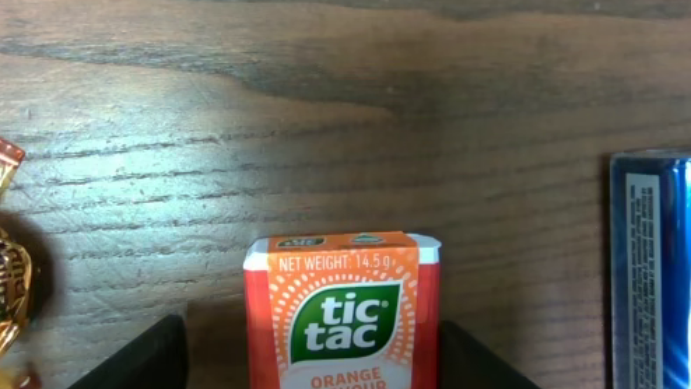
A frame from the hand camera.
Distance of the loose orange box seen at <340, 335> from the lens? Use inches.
3.4 in.
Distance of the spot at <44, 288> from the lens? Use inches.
3.7 in.
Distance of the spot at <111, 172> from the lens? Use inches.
3.7 in.
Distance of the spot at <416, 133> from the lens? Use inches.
4.1 in.
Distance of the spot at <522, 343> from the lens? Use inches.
4.5 in.
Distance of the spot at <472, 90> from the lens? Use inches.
4.2 in.
